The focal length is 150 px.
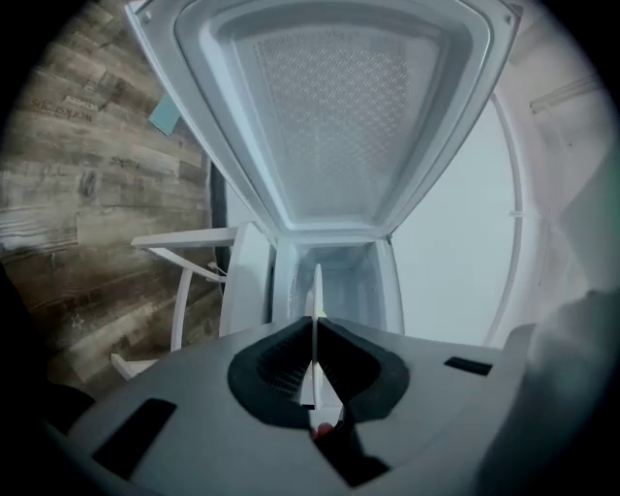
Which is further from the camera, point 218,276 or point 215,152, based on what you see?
point 218,276

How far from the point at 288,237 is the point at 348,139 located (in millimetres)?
208

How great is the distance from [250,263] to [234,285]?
47 millimetres

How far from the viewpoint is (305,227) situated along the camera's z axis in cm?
25.4

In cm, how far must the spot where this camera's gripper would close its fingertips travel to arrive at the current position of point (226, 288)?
13.5

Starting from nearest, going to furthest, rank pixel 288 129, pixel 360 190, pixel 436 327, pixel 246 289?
1. pixel 288 129
2. pixel 360 190
3. pixel 246 289
4. pixel 436 327

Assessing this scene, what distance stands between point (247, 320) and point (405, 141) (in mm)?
279

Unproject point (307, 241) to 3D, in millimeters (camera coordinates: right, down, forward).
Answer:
(-7, -11, 293)

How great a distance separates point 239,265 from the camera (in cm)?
18.8

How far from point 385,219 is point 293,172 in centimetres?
16.3

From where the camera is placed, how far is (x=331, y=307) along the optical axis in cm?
47.2

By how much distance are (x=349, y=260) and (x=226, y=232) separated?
1.114 feet

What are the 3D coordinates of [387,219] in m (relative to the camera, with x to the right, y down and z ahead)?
(0.124, -0.045, 0.221)

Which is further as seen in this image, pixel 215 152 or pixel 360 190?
pixel 360 190

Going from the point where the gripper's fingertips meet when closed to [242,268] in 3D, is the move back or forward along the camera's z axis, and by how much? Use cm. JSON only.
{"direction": "forward", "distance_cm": 8.3}

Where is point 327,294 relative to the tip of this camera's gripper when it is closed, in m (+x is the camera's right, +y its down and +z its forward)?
(0.051, 0.110, 0.381)

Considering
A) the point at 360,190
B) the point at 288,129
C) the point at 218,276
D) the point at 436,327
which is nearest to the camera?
the point at 288,129

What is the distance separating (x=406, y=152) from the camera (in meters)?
0.110

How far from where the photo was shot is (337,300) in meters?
0.479

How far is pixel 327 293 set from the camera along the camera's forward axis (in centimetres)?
49.3

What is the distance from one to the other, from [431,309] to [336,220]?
2.893 feet

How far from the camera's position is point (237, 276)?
0.181 metres

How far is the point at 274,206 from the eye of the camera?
7.61 inches

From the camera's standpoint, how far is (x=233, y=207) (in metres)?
0.682

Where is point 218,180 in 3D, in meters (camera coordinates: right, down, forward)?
(-0.478, -0.343, 0.644)

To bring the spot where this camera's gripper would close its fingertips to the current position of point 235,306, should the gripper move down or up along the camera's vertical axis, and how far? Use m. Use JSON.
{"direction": "down", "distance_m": 0.023}

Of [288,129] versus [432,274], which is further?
[432,274]
